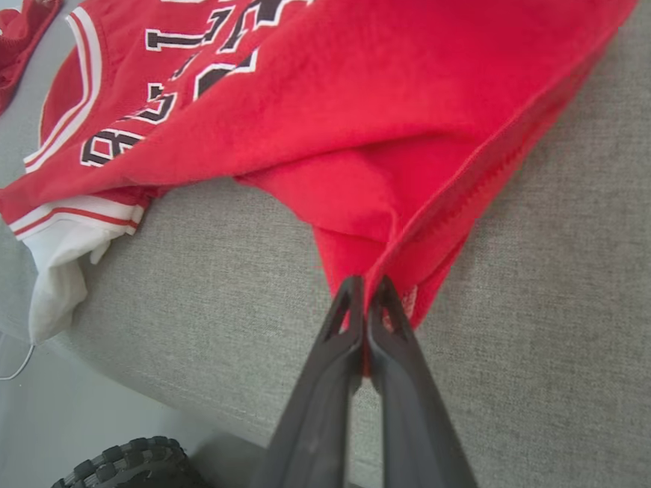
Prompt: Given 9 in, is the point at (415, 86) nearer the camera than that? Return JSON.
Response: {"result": true}

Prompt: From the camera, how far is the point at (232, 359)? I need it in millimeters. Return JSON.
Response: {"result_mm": 182}

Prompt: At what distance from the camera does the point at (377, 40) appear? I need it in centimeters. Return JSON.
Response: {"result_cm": 13.9}

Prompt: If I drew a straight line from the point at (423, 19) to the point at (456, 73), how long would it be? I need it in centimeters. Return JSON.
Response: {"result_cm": 2.3}

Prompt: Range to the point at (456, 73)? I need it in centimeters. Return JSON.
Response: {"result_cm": 13.2}

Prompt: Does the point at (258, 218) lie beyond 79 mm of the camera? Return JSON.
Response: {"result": true}

